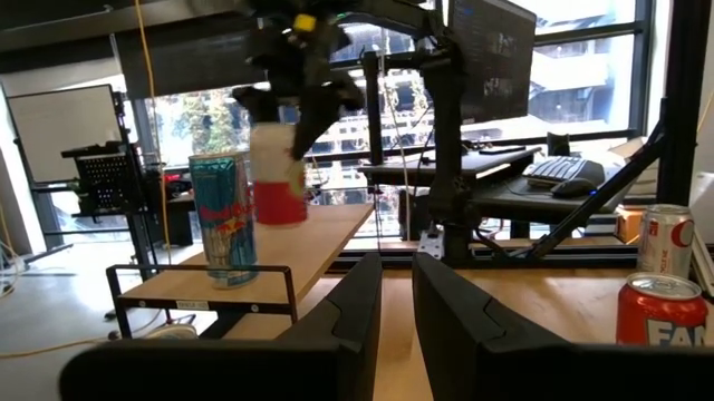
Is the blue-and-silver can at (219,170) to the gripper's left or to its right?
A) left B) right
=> A) left
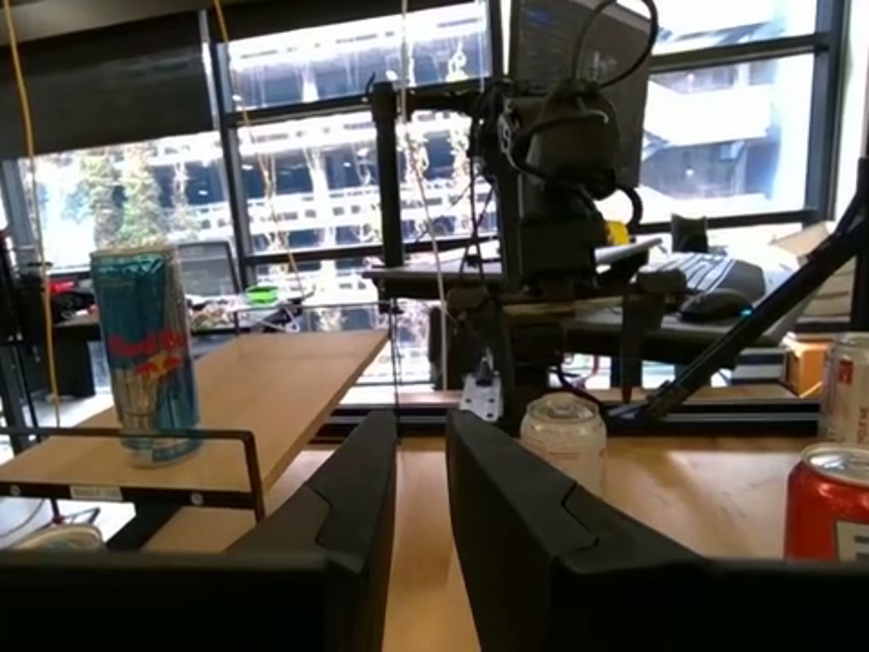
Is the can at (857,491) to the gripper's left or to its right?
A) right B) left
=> A) right
